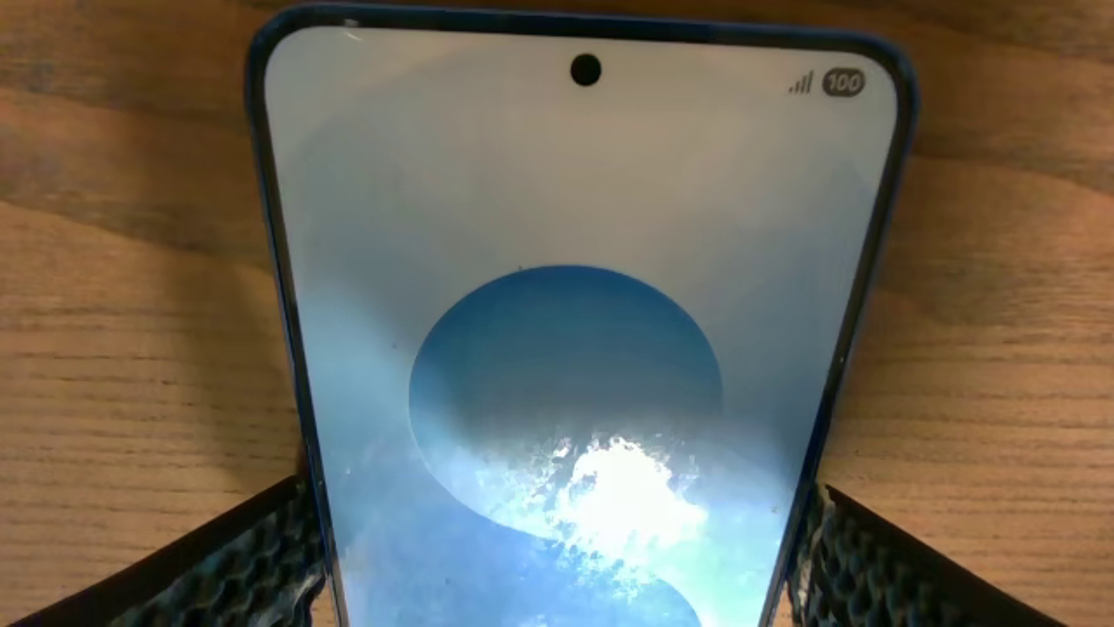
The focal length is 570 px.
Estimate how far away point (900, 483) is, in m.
0.096
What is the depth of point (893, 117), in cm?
6.7
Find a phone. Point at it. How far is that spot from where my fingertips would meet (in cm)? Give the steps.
Where the fingertips would meet: pixel (555, 514), depth ≈ 9.5 cm
Phone: pixel (578, 194), depth ≈ 6.9 cm
Forward = object depth - fingertip depth = 6.9 - 9.5 = -2.6 cm
Right of the fingertips ≈ 0.3 cm
Down from the fingertips ≈ -4.8 cm
Total distance = sqrt(forward^2 + right^2 + down^2) = sqrt((-2.6)^2 + 0.3^2 + (-4.8)^2) = 5.5 cm
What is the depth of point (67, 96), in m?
0.069
